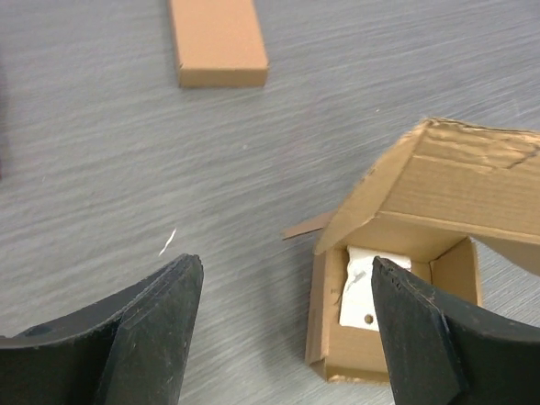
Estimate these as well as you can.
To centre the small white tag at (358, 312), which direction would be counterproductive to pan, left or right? left
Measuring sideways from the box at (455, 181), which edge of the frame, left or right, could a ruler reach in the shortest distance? right
